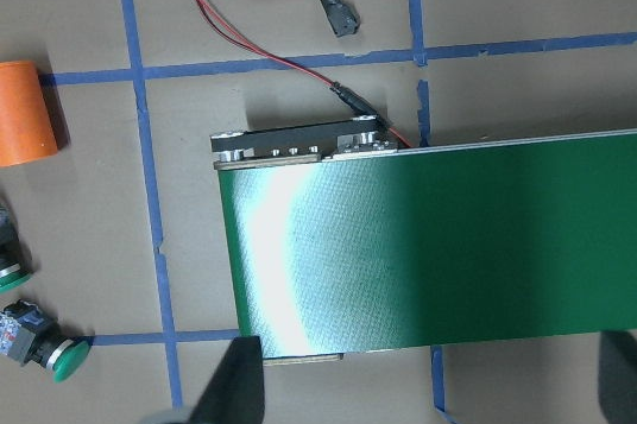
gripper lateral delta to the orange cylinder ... 29.9 cm to the left
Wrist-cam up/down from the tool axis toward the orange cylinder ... up
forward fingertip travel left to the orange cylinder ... 28.3 cm
